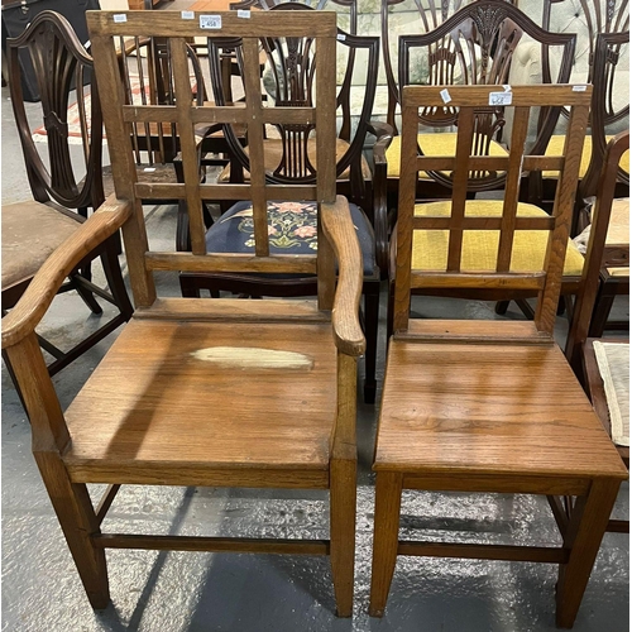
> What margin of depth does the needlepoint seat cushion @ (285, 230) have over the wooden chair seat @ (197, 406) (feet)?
1.9 feet
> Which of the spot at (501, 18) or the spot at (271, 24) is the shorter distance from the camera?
the spot at (271, 24)
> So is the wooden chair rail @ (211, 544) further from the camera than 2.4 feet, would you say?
yep
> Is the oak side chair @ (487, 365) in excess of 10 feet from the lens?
nope
